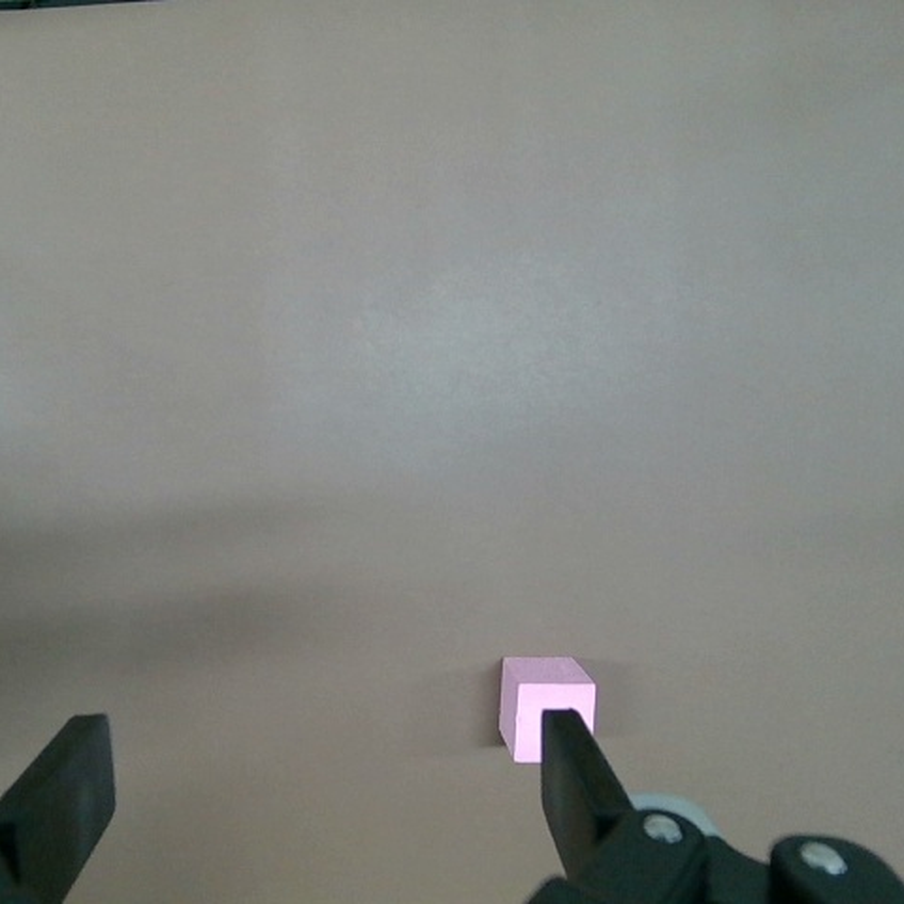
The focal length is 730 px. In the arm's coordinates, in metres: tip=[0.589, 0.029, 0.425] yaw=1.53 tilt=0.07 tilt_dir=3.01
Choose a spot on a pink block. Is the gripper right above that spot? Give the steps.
Pink block: pixel (537, 682)
Spot straight below the gripper: (356, 504)
Error right in the picture ~ 0.137 m
Error up in the picture ~ -0.133 m
Picture right, in the arm's axes = (cos(yaw), sin(yaw)) = (cos(1.53), sin(1.53)) = (0.041, 0.999)
Picture up, in the arm's axes = (-sin(yaw), cos(yaw)) = (-0.999, 0.041)
Move = error right * picture right + error up * picture up = 0.137 * (0.041, 0.999) + (-0.133) * (-0.999, 0.041) = (0.138, 0.131) m
New position = tip + move = (0.589, 0.029) + (0.138, 0.131) = (0.727, 0.160) m
Length of the move = sqrt(0.138**2 + 0.131**2) = 0.190 m
Lined up (within 0.02 m)? 0.190 >= 0.02, so no
